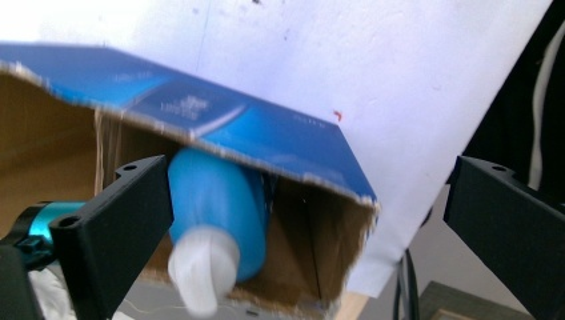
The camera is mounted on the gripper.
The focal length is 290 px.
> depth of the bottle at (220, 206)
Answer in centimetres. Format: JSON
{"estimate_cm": 15.0}
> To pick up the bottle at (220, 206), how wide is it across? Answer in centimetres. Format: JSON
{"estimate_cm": 5.1}
